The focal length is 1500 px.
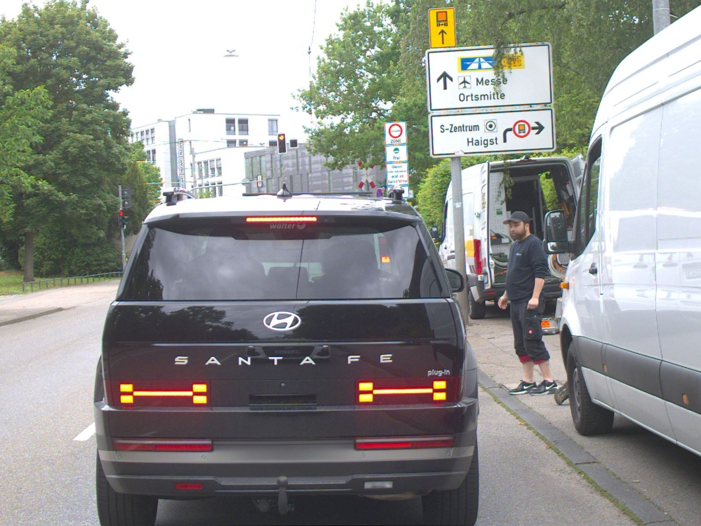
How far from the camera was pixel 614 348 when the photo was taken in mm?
9534

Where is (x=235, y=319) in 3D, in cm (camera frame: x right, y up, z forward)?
(-50, -25, 660)

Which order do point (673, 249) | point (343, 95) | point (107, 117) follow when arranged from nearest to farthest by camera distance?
point (673, 249), point (107, 117), point (343, 95)

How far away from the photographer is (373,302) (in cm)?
673

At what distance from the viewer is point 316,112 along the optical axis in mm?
64017

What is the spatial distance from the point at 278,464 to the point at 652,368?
8.80 feet

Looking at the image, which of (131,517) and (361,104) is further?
(361,104)

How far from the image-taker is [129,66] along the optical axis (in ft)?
197

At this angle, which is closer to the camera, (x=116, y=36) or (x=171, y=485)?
(x=171, y=485)

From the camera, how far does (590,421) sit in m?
11.0

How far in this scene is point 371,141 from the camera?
62732mm

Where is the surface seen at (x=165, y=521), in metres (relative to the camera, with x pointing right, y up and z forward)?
(-0.96, -1.33, 7.77)

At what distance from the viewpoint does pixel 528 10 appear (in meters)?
23.3

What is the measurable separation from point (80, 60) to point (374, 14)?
12.7 m

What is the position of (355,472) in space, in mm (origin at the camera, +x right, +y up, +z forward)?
(19, -885, 6396)

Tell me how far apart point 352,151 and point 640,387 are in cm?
5783

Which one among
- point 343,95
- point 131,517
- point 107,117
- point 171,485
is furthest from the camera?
point 343,95

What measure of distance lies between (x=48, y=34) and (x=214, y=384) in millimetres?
54961

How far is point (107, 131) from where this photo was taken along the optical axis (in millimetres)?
59476

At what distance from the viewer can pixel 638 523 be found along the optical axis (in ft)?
26.2

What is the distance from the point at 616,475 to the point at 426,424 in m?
2.98

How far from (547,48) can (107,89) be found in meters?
38.6
